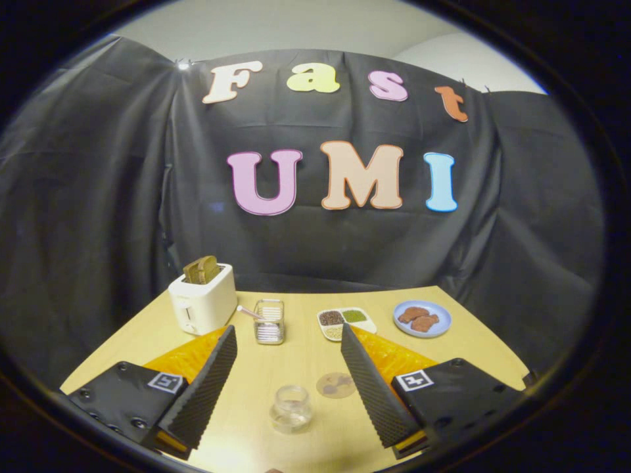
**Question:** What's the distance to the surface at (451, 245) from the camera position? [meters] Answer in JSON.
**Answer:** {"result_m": 0.864}

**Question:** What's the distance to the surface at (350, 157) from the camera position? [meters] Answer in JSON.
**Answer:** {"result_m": 0.786}

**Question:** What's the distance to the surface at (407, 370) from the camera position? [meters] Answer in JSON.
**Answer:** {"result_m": 0.078}

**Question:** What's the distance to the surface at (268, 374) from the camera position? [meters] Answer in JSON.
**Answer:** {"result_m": 0.351}

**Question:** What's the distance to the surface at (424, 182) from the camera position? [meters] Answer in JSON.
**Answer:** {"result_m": 0.828}

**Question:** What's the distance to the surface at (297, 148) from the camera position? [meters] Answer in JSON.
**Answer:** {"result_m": 0.765}

